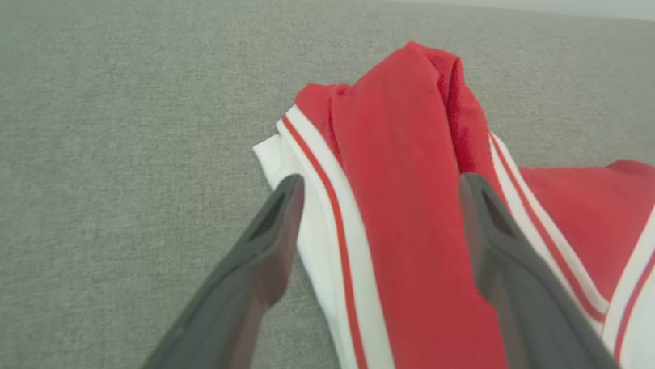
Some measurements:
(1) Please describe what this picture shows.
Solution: A red fabric item with white bands and red stripes lies on a grey textured surface, with two dark gripper fingers extending into view from the bottom.
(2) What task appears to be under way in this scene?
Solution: A gripper appears to be about to handle a piece of fabric.
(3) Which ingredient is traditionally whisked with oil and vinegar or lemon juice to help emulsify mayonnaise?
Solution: Egg yolk
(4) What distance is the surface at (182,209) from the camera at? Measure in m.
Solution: 0.191
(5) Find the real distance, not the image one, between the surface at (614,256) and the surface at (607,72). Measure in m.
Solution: 0.229
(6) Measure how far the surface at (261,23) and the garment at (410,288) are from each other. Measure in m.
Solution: 0.226
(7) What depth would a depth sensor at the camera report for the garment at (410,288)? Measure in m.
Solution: 0.149
